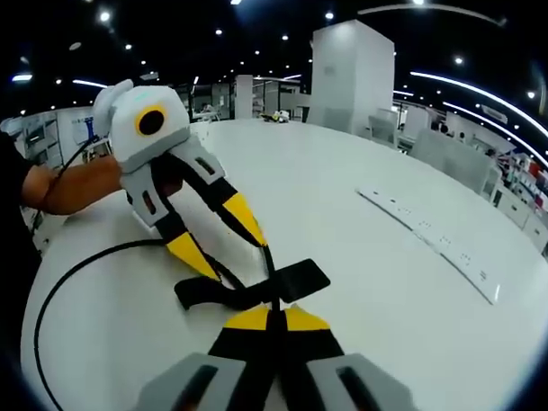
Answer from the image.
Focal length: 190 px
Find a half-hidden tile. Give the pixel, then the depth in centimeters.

I don't see a half-hidden tile.

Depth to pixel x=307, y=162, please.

43 cm

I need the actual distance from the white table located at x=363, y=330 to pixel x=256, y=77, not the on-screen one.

744 cm

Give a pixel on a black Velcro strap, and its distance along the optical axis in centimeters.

x=295, y=281, 15 cm

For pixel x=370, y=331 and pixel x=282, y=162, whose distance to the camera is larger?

Pixel x=282, y=162

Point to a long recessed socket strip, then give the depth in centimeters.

x=435, y=236, 20 cm

